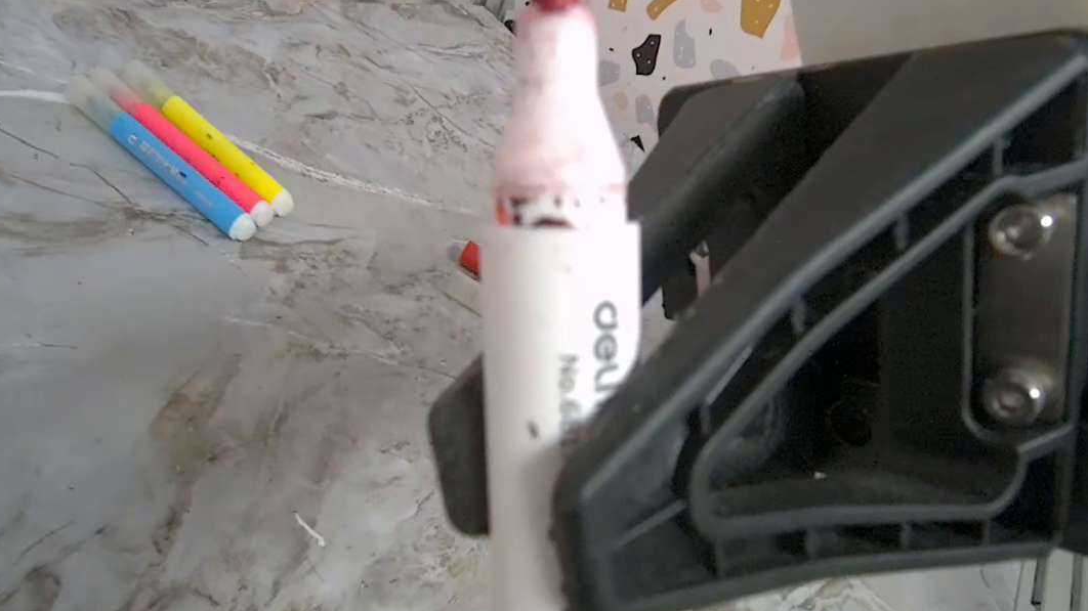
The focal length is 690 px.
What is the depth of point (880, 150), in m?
0.083
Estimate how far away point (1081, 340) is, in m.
0.091
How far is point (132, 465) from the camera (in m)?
0.281
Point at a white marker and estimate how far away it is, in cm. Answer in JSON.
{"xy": [563, 243], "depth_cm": 6.3}
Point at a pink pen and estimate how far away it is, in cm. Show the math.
Position in the image: (112, 85)
Endpoints: (92, 69), (270, 219)
Size in the image = √((270 − 92)² + (219 − 69)²) = 233 px
True size ≈ 13.6 cm
Depth = focal length × true size / size in the image = 690 × 13.6 / 233 = 40.3 cm
